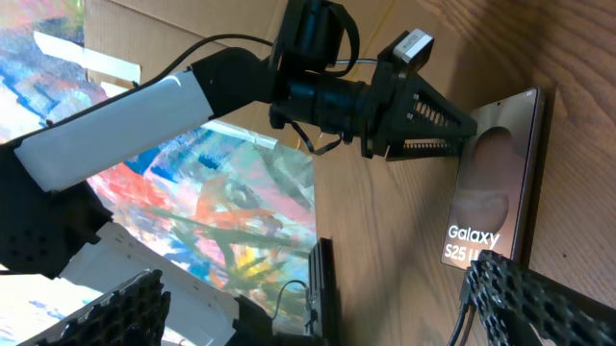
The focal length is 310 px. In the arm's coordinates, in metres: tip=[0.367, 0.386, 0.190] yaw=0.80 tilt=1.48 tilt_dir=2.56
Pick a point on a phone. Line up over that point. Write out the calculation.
Phone: pixel (486, 222)
Spot straight below the gripper: below the picture
Gap right in the picture ≈ -0.032 m
Gap up in the picture ≈ 0.133 m
Picture right, in the arm's axes = (cos(yaw), sin(yaw)) = (cos(0.80), sin(0.80)) = (0.697, 0.717)
Picture up, in the arm's axes = (-sin(yaw), cos(yaw)) = (-0.717, 0.697)
Move = gap right × picture right + gap up × picture up = -0.032 × (0.697, 0.717) + 0.133 × (-0.717, 0.697) = (-0.118, 0.070) m
Target = tip + move = (0.367, 0.386) + (-0.118, 0.070) = (0.249, 0.456) m
Length of the move = √((-0.118)² + 0.070²) = 0.137 m
Lined up to begin with (within 0.02 m)? 0.137 ≥ 0.02, so no
